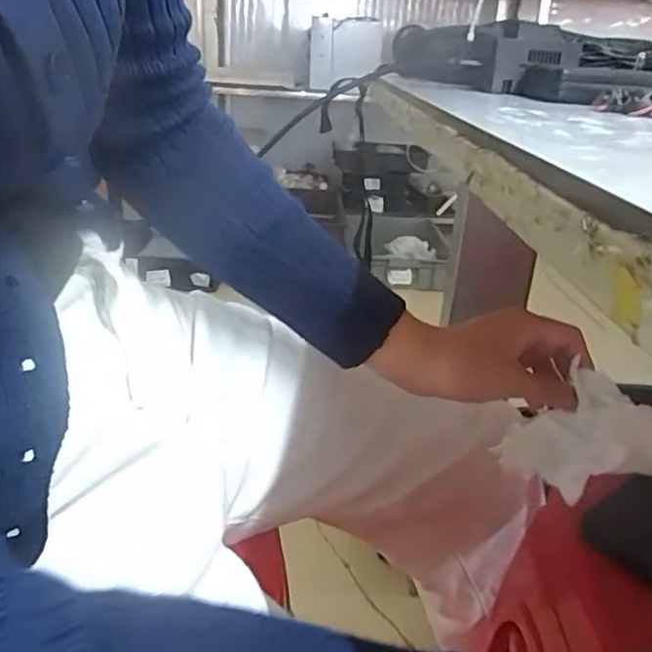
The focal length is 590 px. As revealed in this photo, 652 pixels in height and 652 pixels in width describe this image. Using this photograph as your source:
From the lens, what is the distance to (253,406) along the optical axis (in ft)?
1.253

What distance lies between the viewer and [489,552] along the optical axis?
607mm

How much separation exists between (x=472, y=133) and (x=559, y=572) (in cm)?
32.5

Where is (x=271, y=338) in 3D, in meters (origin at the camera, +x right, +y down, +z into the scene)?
(-0.039, 0.008, 0.428)

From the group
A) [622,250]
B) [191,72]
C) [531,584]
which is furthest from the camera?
[531,584]

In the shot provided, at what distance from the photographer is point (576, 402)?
0.384 metres

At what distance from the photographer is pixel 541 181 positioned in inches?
7.11

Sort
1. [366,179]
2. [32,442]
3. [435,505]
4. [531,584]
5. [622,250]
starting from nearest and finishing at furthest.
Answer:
[622,250]
[32,442]
[531,584]
[435,505]
[366,179]

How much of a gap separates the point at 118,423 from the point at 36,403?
0.095 meters

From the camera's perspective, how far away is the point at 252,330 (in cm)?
42.5

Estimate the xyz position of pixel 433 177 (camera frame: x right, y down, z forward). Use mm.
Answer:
(490, -678, 2646)

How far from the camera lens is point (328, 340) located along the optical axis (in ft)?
1.302

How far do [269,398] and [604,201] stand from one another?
28.3cm

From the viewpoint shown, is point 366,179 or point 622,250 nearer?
point 622,250

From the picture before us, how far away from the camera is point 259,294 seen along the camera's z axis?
388mm

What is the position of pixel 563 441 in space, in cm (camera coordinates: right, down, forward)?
(15.0, 7.2, 37.2)

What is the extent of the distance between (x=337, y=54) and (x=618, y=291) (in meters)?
2.526

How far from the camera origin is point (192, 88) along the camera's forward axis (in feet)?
1.091

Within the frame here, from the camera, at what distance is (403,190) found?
264.3 cm

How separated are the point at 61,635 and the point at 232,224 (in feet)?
0.856

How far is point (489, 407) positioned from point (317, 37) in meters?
2.068

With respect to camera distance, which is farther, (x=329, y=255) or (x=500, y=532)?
(x=500, y=532)

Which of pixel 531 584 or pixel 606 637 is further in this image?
pixel 531 584
